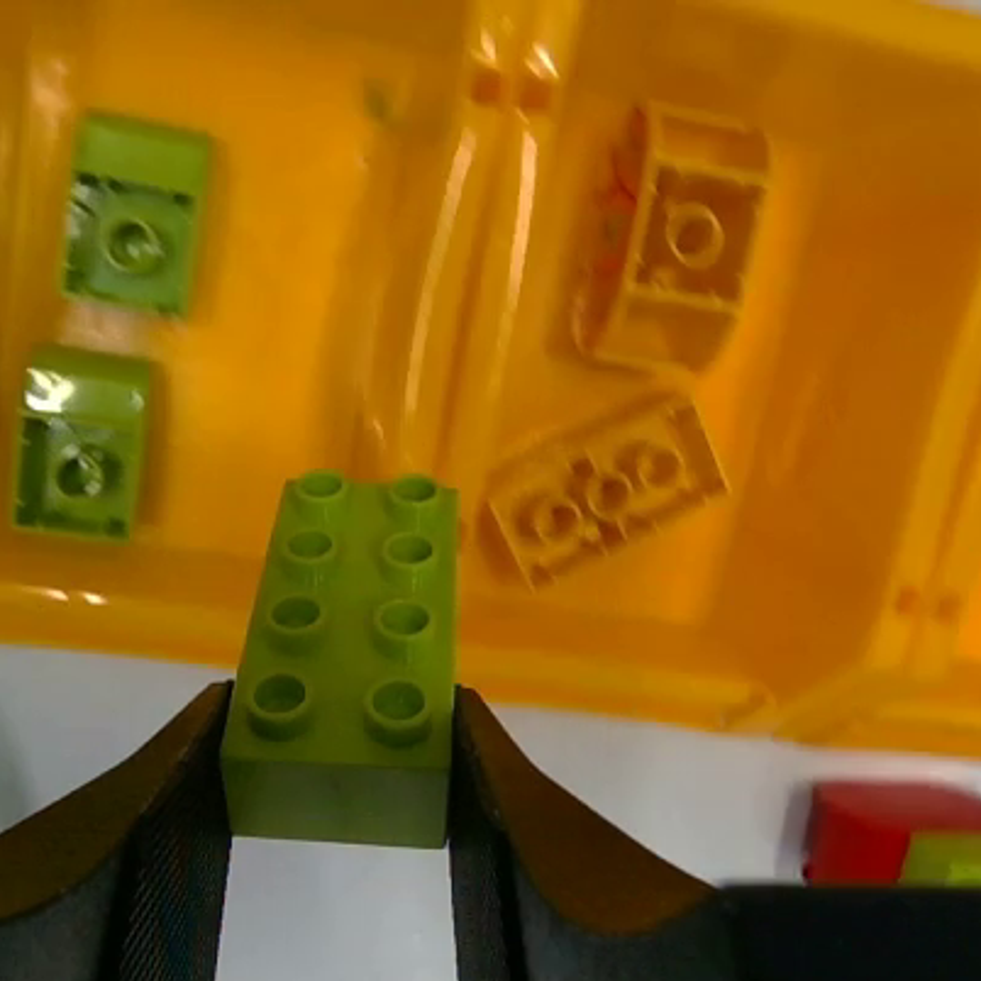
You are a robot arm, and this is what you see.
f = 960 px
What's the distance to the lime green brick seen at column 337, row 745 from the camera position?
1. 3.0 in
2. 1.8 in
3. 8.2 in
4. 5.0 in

4

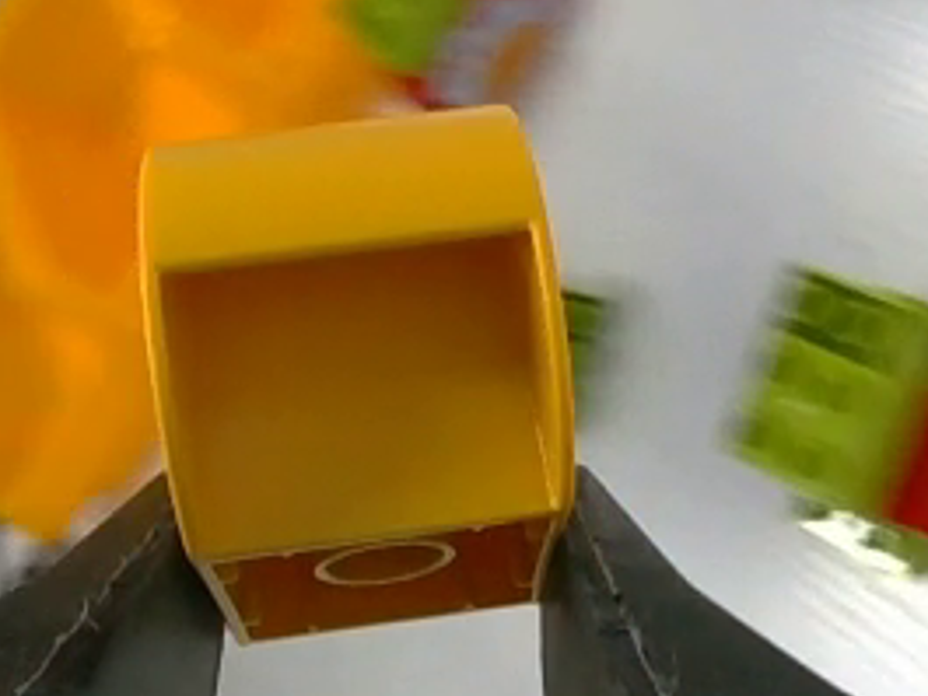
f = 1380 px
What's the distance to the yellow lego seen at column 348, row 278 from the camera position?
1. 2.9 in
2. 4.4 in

2

